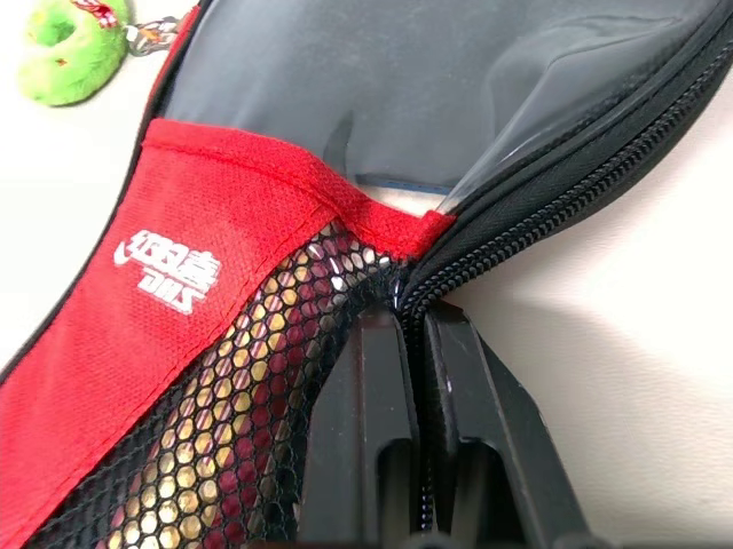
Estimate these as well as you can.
### Could you figure out which of pixel (599, 420) and pixel (254, 132) is farther away?
Pixel (254, 132) is further.

### I need the actual distance from pixel (194, 502) to pixel (599, 420), not the on-screen one.
Best guess: 78 millimeters.

### Estimate how far from the lens pixel (636, 140) is.
79 millimeters.

### Check whether pixel (194, 502) lies at a greater depth than pixel (71, 96). Yes or no?
No.

### Give me the range from the camera to pixel (446, 317).
Roughly 81 millimeters.

### Distance of pixel (428, 294) from the lens?
It's 86 millimeters away.

